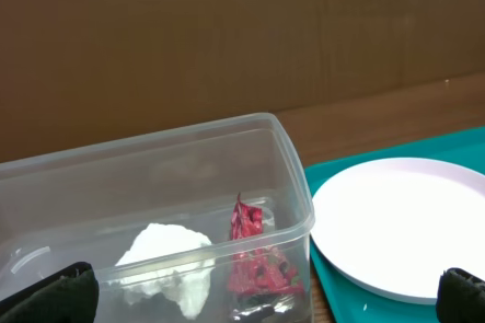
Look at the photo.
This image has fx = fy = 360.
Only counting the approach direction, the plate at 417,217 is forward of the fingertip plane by 20.7 centimeters.
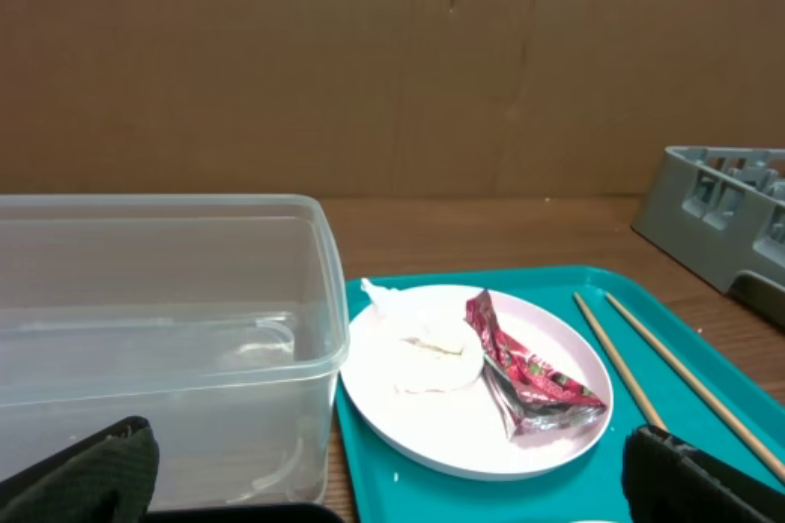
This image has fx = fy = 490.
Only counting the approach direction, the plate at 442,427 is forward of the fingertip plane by 16.1 centimeters.
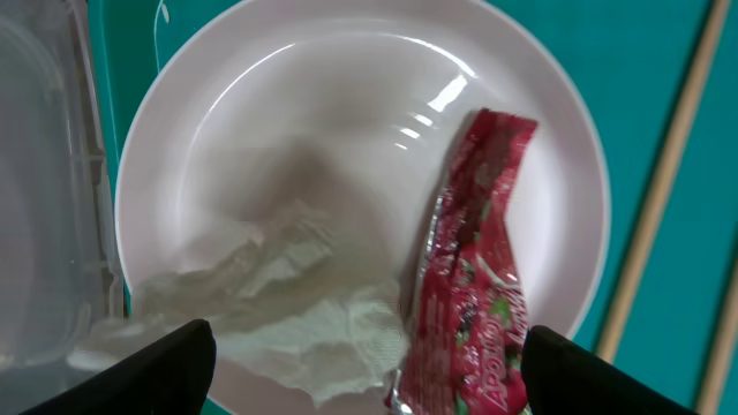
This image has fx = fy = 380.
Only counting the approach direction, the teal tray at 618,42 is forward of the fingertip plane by 9.9 centimeters.
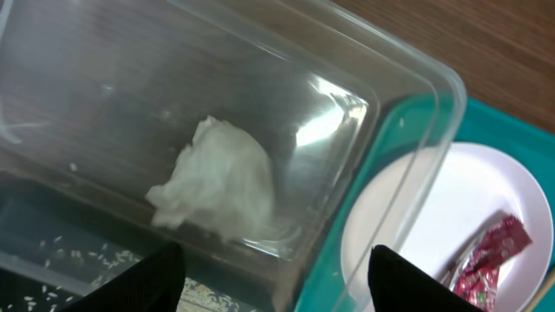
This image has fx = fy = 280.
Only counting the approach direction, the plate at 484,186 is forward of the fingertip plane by 14.5 centimeters.
